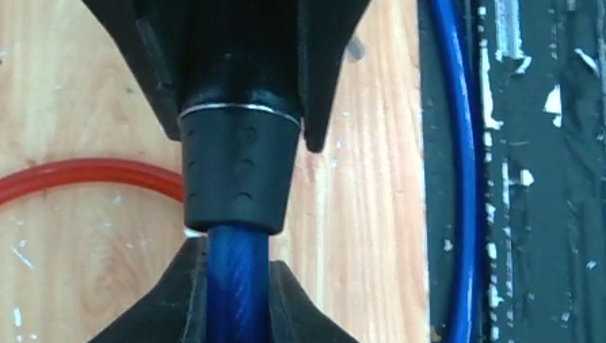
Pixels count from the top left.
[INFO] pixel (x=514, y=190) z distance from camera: 31 centimeters
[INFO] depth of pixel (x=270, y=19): 11 centimeters
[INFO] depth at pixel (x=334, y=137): 31 centimeters
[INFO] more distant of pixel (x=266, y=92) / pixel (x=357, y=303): pixel (x=357, y=303)
